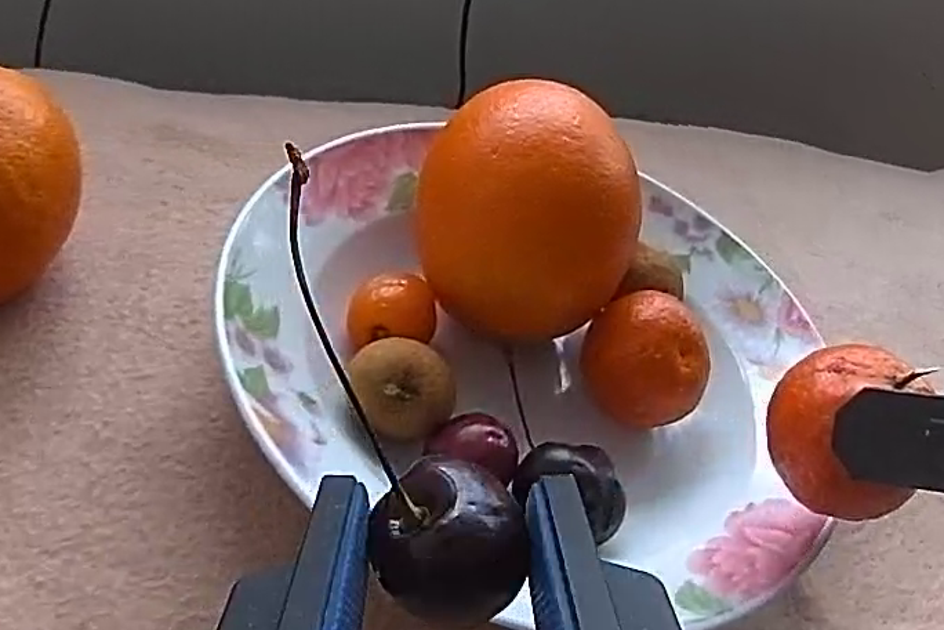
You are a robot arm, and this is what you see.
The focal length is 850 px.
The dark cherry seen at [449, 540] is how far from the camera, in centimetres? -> 11.4
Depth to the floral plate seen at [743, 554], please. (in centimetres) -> 18.7
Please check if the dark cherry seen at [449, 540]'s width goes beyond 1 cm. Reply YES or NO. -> YES.
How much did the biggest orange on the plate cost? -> I can't tell what it cost, because nothing in the photo shows a price.
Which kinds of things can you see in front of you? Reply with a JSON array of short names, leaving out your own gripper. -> ["large oranges", "small orange citrus fruits", "brown round fruits", "dark cherries", "small dark red fruit", "plate", "pinkish cloth-like surface"]
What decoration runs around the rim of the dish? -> The rim is decorated with pink flowers and green leaves.
